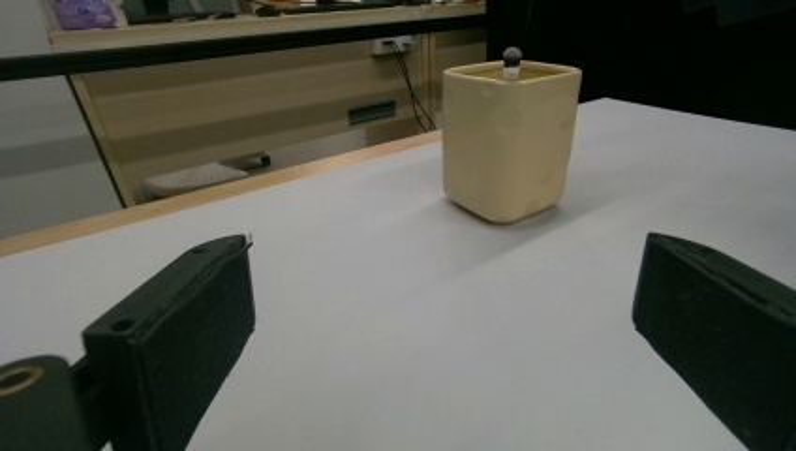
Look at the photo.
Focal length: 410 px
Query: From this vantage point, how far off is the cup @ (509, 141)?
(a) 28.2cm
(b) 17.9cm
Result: (a)
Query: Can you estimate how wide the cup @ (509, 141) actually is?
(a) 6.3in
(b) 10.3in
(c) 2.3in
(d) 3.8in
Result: (d)
